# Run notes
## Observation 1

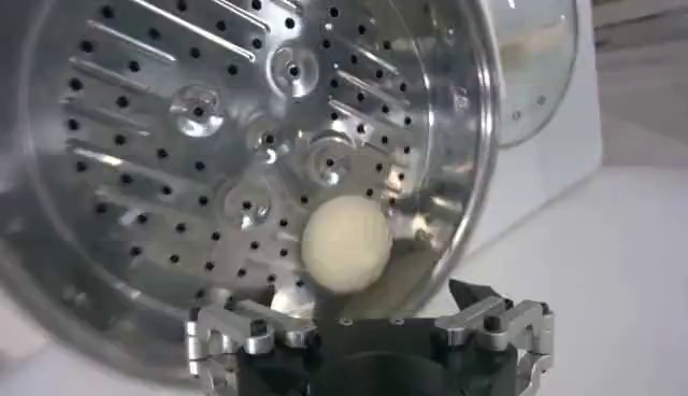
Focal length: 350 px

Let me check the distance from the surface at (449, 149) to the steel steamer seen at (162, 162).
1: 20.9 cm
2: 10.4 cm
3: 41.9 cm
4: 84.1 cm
1: 20.9 cm
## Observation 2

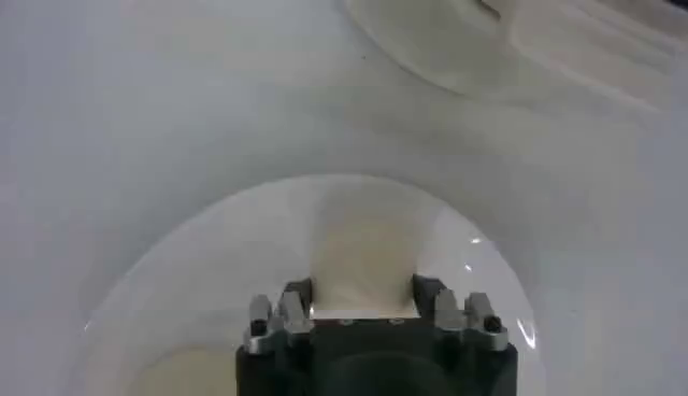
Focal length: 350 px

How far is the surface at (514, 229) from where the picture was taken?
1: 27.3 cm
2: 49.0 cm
1: 27.3 cm
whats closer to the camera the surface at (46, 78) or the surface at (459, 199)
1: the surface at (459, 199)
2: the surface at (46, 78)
2: the surface at (46, 78)
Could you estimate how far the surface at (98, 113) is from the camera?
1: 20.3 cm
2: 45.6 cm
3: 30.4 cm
1: 20.3 cm
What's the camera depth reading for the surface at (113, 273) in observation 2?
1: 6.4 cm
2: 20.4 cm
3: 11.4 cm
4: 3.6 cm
2: 20.4 cm
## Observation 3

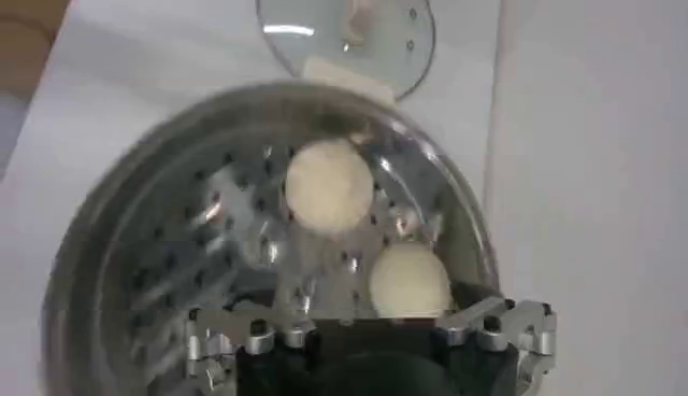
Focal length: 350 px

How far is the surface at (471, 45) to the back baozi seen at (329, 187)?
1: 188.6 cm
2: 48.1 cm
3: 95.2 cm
2: 48.1 cm
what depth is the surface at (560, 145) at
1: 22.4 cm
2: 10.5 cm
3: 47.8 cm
3: 47.8 cm
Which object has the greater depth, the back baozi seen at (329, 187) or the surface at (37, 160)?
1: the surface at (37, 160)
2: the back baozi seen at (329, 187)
1: the surface at (37, 160)
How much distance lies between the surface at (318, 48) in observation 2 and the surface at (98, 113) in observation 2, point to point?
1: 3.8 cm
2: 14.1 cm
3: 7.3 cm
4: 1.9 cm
2: 14.1 cm
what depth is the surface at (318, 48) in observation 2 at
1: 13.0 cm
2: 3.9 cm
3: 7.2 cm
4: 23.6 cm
4: 23.6 cm
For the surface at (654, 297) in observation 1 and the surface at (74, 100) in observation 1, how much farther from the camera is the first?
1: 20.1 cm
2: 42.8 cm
1: 20.1 cm
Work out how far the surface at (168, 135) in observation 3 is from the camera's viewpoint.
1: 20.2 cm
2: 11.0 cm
1: 20.2 cm
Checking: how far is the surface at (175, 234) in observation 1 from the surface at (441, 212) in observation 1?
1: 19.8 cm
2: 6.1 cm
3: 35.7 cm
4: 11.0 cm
1: 19.8 cm
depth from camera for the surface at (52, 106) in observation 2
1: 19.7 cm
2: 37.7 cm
1: 19.7 cm
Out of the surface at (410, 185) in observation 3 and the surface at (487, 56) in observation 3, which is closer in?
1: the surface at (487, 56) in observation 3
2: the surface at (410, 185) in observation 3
2: the surface at (410, 185) in observation 3
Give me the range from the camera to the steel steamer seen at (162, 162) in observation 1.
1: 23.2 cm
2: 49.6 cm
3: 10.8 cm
1: 23.2 cm
